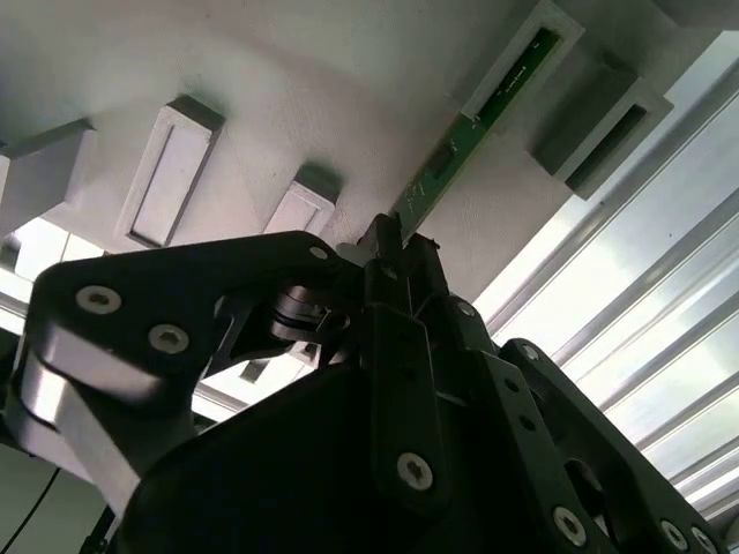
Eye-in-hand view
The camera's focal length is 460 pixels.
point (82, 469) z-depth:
8 centimeters
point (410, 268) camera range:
15 centimeters
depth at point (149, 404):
7 centimeters
